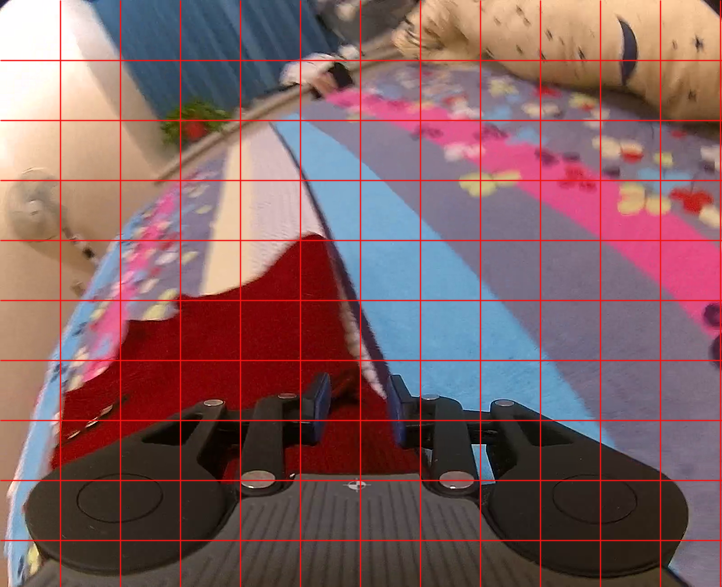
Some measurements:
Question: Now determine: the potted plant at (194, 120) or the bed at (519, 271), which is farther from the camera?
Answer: The potted plant

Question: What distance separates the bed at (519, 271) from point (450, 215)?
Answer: Approximately 12.3 cm

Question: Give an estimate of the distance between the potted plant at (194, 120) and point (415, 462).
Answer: Approximately 218.9 cm

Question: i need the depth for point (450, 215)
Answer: Approximately 35.9 cm

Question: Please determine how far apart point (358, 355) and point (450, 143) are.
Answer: Approximately 41.3 cm

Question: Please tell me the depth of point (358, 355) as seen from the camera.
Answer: Approximately 26.9 cm

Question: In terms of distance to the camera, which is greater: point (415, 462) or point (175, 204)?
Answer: Point (175, 204)

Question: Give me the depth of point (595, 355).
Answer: Approximately 18.7 cm

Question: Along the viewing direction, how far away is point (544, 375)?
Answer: Approximately 19.5 cm

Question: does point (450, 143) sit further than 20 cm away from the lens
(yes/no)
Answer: Yes

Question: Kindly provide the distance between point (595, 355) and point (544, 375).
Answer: Approximately 4.1 cm

